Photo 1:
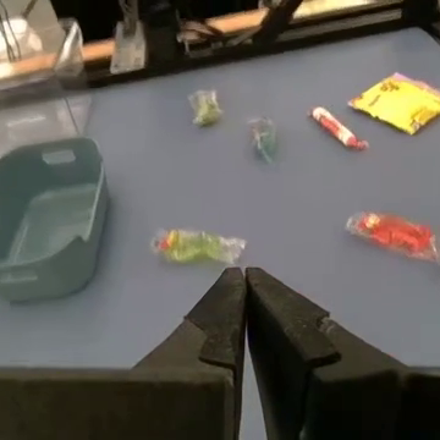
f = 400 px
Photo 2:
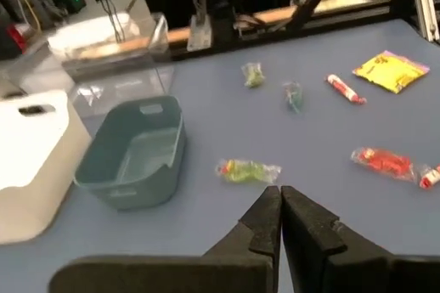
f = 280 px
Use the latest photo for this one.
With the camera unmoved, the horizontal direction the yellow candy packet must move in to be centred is left.
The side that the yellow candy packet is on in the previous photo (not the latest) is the right.
